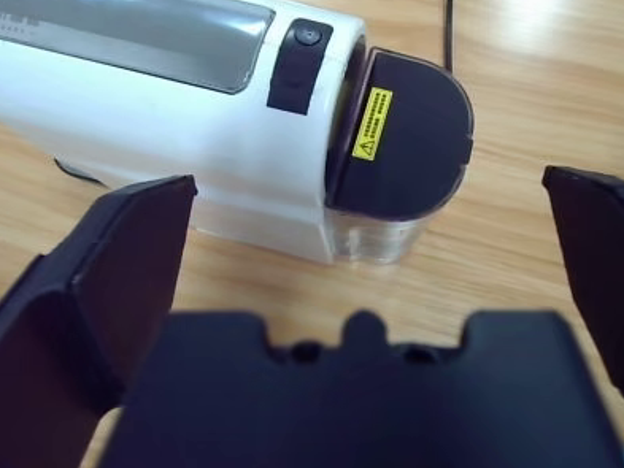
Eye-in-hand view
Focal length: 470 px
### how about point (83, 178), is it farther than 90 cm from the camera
No

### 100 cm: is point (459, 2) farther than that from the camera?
No

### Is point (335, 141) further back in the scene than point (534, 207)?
No

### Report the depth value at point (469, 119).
Somewhere near 25.6 cm.

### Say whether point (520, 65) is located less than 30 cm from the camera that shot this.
No

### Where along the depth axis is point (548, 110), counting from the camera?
Point (548, 110) sits about 43.7 cm away.

